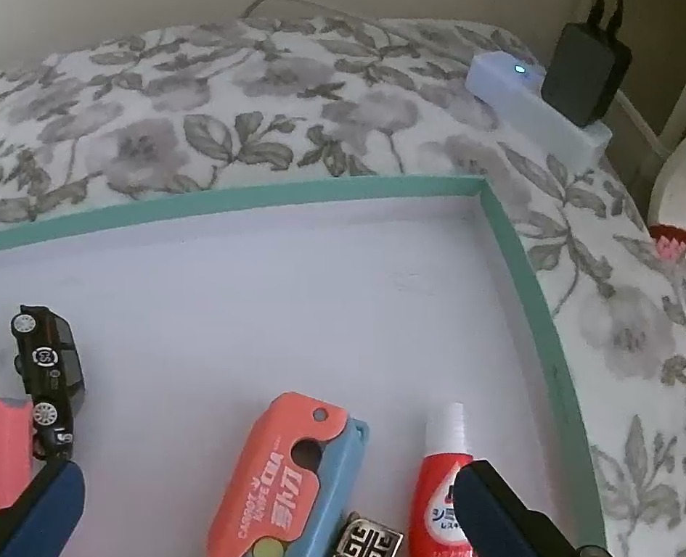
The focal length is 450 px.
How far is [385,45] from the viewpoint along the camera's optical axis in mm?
360

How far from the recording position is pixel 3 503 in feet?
0.334

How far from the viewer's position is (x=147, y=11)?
38.0 cm

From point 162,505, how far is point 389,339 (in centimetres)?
12.0

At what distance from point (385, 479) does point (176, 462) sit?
84 millimetres

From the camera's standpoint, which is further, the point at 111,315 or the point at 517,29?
the point at 517,29

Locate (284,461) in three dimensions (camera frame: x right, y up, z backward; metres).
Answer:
(-0.019, -0.062, -0.143)

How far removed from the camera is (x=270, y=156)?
10.34 inches

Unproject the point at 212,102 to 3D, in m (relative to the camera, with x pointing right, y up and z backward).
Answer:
(-0.089, 0.129, -0.295)

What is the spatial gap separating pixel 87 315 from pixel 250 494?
0.402 feet

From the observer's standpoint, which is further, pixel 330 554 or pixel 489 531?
pixel 330 554

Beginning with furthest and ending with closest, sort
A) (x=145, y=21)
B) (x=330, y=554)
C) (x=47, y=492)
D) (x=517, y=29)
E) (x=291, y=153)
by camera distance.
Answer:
(x=517, y=29) > (x=145, y=21) > (x=291, y=153) > (x=330, y=554) > (x=47, y=492)

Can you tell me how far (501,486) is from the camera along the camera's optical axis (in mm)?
89

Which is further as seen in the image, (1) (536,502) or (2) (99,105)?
(2) (99,105)

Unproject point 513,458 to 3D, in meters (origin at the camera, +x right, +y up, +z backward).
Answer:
(0.076, -0.073, -0.171)

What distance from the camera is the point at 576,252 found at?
243 millimetres

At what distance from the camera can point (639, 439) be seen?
0.181 metres

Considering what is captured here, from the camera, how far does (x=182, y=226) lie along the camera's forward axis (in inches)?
8.42

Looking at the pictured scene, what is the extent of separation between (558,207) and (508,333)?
4.33 inches

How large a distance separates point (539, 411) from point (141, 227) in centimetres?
21.0

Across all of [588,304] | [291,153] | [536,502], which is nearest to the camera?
[536,502]

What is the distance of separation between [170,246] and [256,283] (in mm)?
52

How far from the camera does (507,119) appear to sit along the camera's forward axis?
0.309 metres
